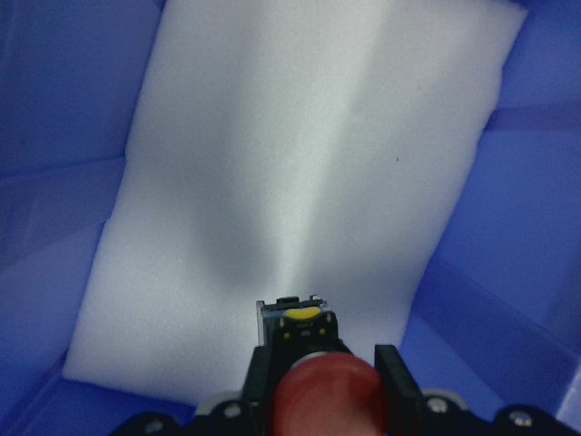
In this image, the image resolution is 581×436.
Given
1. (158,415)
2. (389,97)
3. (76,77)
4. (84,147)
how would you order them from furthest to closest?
(389,97), (84,147), (76,77), (158,415)

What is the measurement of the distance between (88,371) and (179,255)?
80 millimetres

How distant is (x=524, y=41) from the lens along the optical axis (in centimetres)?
21.2

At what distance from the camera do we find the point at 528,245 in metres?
0.171

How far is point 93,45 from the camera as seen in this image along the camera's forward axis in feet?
0.467

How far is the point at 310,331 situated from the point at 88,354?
0.131 m

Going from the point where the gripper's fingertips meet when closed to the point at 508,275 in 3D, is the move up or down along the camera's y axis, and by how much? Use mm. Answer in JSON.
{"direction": "up", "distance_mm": 33}

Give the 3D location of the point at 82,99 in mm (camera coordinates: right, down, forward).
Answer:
(-72, -41, 145)

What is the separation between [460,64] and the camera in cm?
21.6

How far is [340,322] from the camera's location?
236 mm

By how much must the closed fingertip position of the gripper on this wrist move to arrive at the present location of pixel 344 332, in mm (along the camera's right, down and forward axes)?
(18, 7, 77)

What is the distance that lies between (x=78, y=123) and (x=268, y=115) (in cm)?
9.1

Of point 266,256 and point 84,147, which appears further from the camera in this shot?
point 266,256

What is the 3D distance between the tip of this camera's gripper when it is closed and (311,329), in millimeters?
17

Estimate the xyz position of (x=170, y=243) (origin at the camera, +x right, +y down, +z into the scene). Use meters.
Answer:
(-0.063, 0.013, 0.219)

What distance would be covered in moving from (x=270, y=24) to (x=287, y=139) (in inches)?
2.18

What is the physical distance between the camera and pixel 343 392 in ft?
0.443

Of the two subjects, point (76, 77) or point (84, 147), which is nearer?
point (76, 77)

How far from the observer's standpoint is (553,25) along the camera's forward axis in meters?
0.195

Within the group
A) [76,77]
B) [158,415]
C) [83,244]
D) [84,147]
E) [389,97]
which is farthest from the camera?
[389,97]

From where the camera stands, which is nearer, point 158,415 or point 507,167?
point 158,415

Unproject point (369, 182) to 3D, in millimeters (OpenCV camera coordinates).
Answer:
(41, -19, 223)

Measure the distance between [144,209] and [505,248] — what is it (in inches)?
6.74

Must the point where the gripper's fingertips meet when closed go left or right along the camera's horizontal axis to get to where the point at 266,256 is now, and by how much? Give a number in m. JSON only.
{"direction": "left", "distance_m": 0.026}

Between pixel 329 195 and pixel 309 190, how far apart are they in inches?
0.44

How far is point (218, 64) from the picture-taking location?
8.08 inches

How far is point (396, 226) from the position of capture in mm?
229
